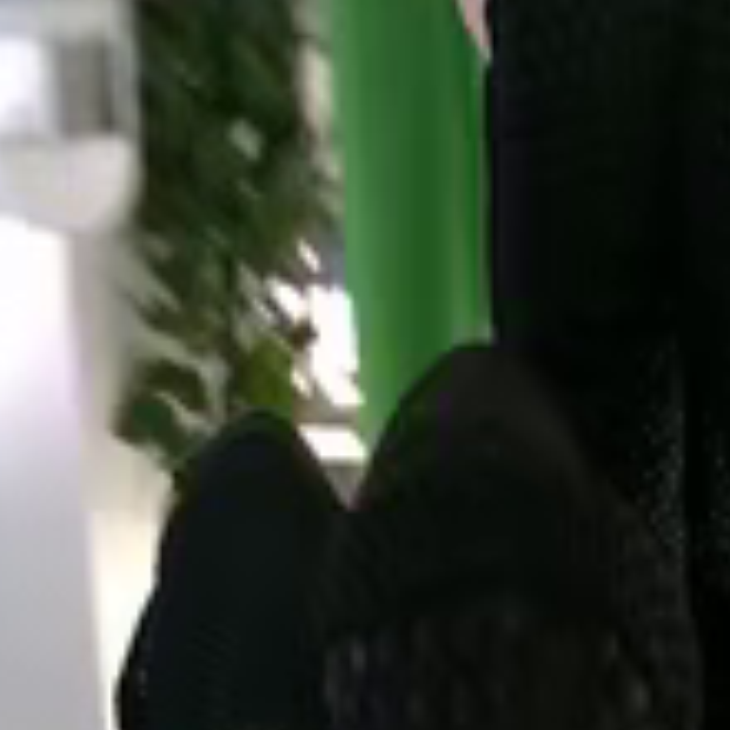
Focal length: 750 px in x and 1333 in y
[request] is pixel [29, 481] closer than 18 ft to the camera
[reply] Yes.
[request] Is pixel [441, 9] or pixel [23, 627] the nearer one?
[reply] Pixel [441, 9].
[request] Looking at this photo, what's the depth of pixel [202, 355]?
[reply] 9.8 ft.
